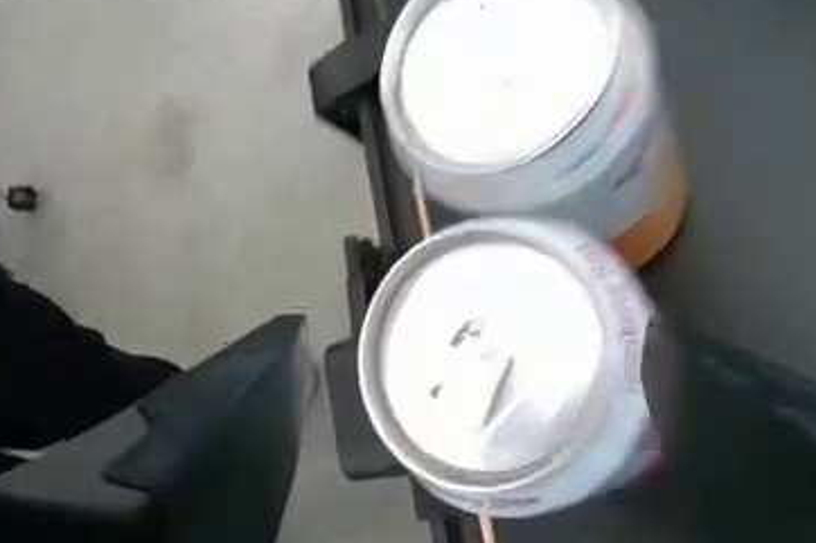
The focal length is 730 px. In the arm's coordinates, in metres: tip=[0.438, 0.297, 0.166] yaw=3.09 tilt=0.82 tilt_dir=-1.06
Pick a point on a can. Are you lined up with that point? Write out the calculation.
Can: pixel (510, 323)
Where the gripper would land, going straight down: (569, 364)
Gap right in the image: about -0.011 m
Gap up in the image: about 0.008 m
Image right, in the arm's axes = (cos(yaw), sin(yaw)) = (cos(3.09), sin(3.09)) = (-0.999, 0.052)
Image up, in the arm's axes = (-sin(yaw), cos(yaw)) = (-0.052, -0.999)
Move = gap right * image right + gap up * image up = -0.011 * (-0.999, 0.052) + 0.008 * (-0.052, -0.999) = (0.011, -0.009) m
New position = tip + move = (0.438, 0.297) + (0.011, -0.009) = (0.449, 0.288) m
Distance to move = sqrt(0.011^2 + (-0.009)^2) = 0.014 m
Lined up (within 0.02 m)? 0.014 < 0.02, so yes
